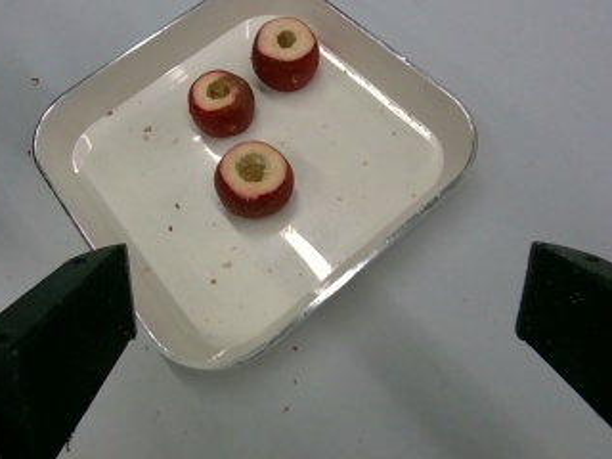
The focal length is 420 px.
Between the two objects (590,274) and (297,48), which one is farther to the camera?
(297,48)

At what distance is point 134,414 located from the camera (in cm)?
14.9

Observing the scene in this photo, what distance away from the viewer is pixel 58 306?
64 millimetres

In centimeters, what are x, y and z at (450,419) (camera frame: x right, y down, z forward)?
(4.9, 6.5, 14.3)

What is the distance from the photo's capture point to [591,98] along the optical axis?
18.9 cm

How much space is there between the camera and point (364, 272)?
0.165 metres

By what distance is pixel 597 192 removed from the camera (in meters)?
0.172

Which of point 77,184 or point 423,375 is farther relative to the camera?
point 77,184

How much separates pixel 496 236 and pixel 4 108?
246mm

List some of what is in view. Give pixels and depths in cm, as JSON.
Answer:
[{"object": "white tray", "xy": [444, 108], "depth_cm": 17.3}]

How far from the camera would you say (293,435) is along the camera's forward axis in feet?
0.472

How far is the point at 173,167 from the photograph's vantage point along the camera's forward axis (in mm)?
185

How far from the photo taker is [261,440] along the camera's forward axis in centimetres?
14.4

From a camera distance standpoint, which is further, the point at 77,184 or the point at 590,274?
the point at 77,184

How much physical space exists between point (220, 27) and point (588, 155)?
18.1 centimetres

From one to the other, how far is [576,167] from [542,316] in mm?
118

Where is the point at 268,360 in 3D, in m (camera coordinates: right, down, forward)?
(-0.014, 0.049, 0.154)

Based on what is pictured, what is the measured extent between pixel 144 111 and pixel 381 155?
11.5cm
